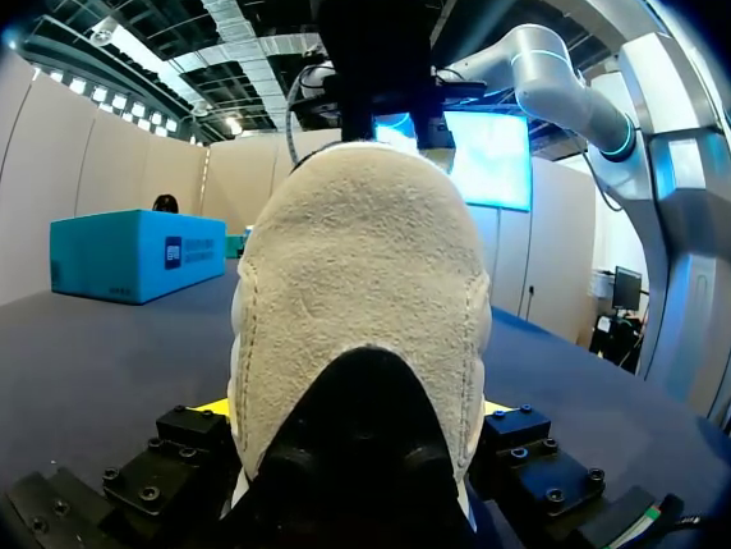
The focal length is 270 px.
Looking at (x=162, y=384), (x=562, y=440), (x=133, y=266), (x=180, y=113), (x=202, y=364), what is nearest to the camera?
(x=562, y=440)

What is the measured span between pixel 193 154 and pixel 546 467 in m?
3.07

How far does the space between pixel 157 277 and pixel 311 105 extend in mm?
365

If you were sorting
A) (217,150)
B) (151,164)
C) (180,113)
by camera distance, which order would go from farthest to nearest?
(180,113) > (217,150) > (151,164)

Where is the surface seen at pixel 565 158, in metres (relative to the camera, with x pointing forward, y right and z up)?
(2.868, 2.915, 1.744)

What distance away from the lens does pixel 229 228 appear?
7.781 feet

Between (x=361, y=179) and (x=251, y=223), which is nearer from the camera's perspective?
(x=361, y=179)

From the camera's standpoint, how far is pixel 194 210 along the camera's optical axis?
2322mm

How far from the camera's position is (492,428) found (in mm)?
63

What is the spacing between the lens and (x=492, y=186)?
1.47 meters

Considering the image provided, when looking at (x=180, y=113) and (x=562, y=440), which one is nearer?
(x=562, y=440)

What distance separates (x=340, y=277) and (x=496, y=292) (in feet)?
7.97

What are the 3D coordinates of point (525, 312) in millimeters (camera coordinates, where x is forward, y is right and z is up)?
(2179, 1493, -332)

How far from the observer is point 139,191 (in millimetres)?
1665

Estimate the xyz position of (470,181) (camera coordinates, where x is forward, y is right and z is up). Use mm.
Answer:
(1525, 656, 586)

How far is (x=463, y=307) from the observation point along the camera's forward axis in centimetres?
6.3

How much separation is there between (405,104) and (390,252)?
0.500 feet

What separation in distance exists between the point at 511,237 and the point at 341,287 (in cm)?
246.6

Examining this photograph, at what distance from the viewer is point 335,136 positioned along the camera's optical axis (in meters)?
2.14

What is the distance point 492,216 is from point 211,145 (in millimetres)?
2739

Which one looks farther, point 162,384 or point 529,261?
point 529,261

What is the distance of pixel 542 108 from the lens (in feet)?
1.03

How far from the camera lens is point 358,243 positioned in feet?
0.20
